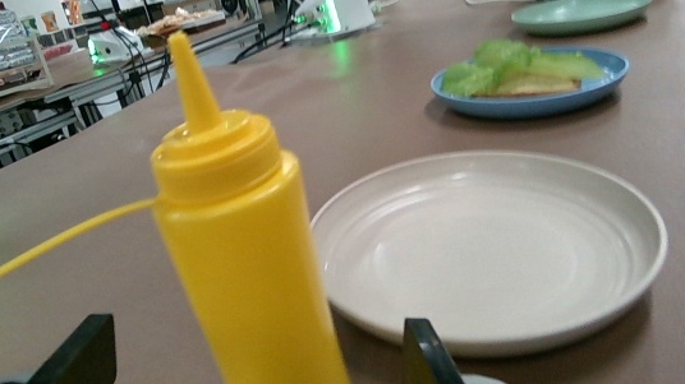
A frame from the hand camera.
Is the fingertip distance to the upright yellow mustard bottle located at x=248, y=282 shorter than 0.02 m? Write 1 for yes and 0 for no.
0
